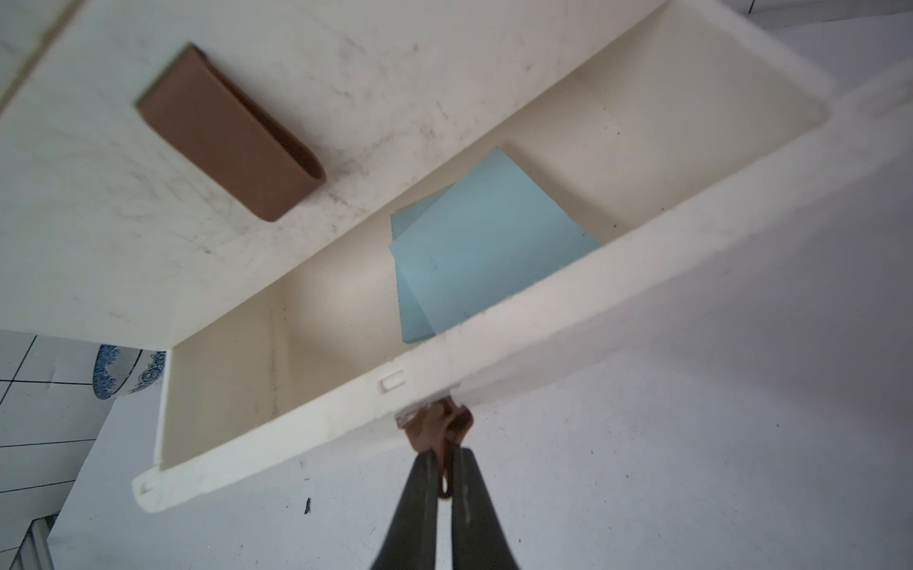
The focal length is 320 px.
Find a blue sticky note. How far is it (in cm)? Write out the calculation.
Location: (492, 238)
Edges: (409, 288), (549, 196)
Apparent size = sqrt((549 - 409)^2 + (288 - 196)^2) = 168 px
Real size: about 7.5 cm
Depth = focal length * real size / apparent size = 320 * 7.5 / 168 = 14.3 cm
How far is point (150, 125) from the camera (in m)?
0.07
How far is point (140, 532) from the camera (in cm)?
35.7
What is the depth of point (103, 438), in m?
0.45
